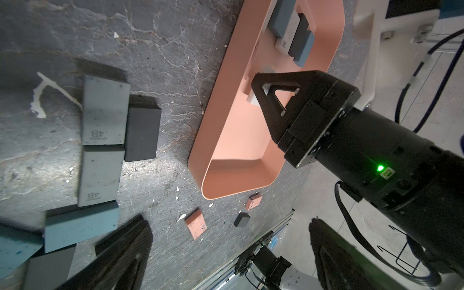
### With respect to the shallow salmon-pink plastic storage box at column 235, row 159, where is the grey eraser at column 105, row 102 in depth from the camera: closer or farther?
closer

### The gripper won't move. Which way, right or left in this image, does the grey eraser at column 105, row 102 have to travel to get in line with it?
right

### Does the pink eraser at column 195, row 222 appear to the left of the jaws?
yes

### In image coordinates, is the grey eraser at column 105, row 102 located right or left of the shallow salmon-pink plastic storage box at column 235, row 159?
left

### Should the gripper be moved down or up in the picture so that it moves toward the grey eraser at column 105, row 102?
up

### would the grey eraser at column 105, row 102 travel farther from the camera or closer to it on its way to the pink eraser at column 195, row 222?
farther

